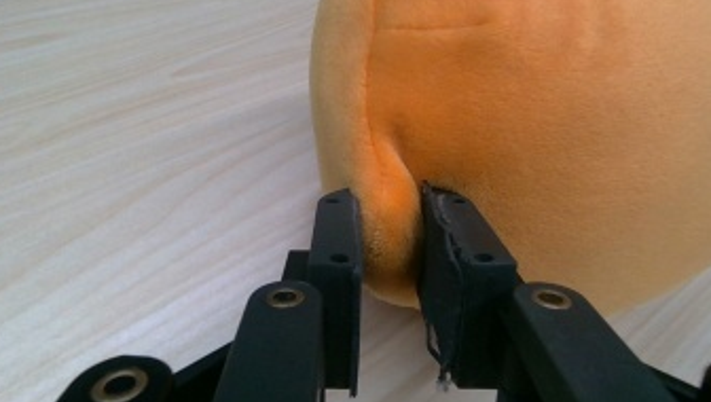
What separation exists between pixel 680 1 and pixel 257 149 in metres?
0.15

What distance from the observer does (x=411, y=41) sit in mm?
98

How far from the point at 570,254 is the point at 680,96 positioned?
0.05 metres

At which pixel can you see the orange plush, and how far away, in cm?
(580, 111), 11.3 cm

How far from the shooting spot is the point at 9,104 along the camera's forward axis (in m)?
0.20

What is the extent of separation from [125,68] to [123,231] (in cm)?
9.7

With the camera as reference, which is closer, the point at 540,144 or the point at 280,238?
the point at 540,144

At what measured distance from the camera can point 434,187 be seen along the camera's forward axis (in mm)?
107

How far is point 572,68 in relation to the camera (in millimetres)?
111

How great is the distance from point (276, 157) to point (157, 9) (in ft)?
0.42

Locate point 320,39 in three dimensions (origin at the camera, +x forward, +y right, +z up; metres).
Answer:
(0.104, -0.008, 0.036)

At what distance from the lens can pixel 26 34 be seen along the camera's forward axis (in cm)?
22.7

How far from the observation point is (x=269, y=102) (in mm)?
216

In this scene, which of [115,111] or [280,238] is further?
[115,111]

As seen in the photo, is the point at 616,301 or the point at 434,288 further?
the point at 616,301

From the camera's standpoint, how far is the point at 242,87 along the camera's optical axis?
22.1 cm

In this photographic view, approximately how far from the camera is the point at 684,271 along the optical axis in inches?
5.30

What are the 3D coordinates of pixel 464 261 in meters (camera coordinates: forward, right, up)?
(0.076, 0.018, -0.010)
